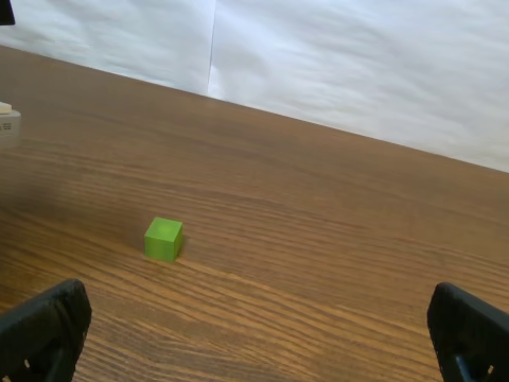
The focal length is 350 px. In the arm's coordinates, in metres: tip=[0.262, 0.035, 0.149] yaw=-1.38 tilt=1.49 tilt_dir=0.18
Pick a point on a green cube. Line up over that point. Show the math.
Green cube: at (164, 238)
Where the gripper would land: below the image
Offset right in the image ≈ -0.063 m
Offset up in the image ≈ 0.167 m
Image right, in the arm's axes = (cos(yaw), sin(yaw)) = (cos(-1.38), sin(-1.38)) = (0.190, -0.982)
Image up, in the arm's axes = (-sin(yaw), cos(yaw)) = (0.982, 0.190)
Move = offset right × image right + offset up × image up = -0.063 × (0.190, -0.982) + 0.167 × (0.982, 0.190) = (0.152, 0.094) m
Target = tip + move = (0.262, 0.035) + (0.152, 0.094) = (0.414, 0.129) m
Length of the move = √(0.152² + 0.094²) = 0.179 m
Lined up before the move (within 0.02 m)? 0.179 ≥ 0.02, so no
